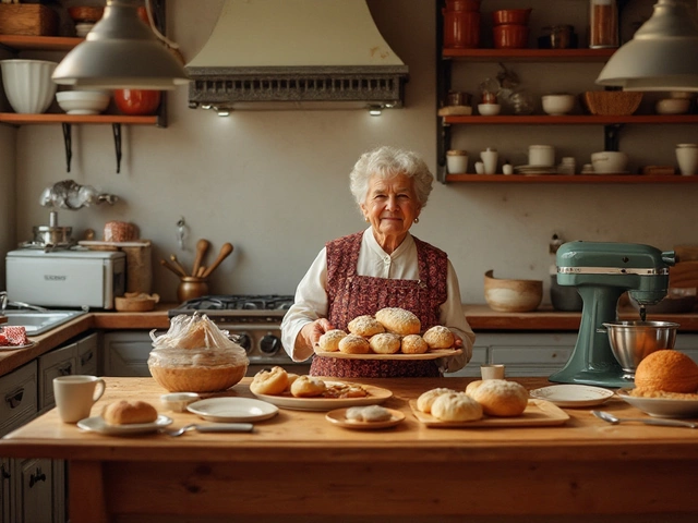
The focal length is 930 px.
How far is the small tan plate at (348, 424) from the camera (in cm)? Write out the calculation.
Edge pixels: (325, 420), (405, 417)
Physical span ≈ 18.3 cm
Span in pixels = √((405 - 325)² + (420 - 417)²) = 80 px
Depth = focal length · physical span / span in pixels = 930 · 18.3 / 80 = 212.7 cm
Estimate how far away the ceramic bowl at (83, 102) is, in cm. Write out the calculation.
Edge pixels: (56, 101), (110, 101)
Physical span ≈ 26.9 cm
Span in pixels = 110 - 56 = 54 px
Depth = focal length · physical span / span in pixels = 930 · 26.9 / 54 = 463.3 cm
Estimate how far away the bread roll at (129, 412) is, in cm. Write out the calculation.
Edge pixels: (100, 415), (157, 412)
Physical span ≈ 12.9 cm
Span in pixels = √((157 - 100)² + (415 - 412)²) = 57 px
Depth = focal length · physical span / span in pixels = 930 · 12.9 / 57 = 210.5 cm
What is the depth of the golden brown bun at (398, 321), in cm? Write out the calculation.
Edge pixels: (375, 314), (421, 328)
Physical span ≈ 14.0 cm
Span in pixels = √((421 - 375)² + (328 - 314)²) = 48 px
Depth = focal length · physical span / span in pixels = 930 · 14.0 / 48 = 271.2 cm
